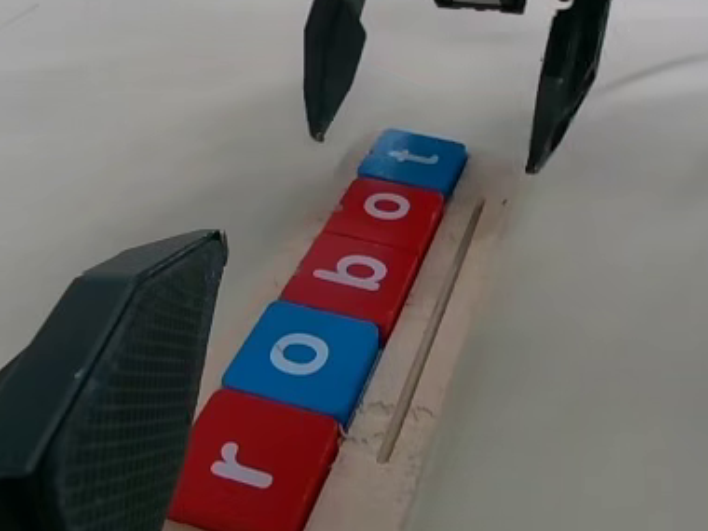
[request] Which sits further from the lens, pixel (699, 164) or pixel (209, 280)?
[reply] Pixel (699, 164)
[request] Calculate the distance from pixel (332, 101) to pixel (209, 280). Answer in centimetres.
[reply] 16.6 cm
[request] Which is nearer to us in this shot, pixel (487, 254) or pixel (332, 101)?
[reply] Pixel (487, 254)
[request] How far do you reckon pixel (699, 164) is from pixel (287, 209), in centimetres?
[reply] 15.4 cm
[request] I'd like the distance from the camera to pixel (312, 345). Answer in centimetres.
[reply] 17.1 cm
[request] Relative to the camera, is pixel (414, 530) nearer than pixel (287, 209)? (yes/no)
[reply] Yes
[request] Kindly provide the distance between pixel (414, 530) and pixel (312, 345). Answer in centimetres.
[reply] 4.6 cm
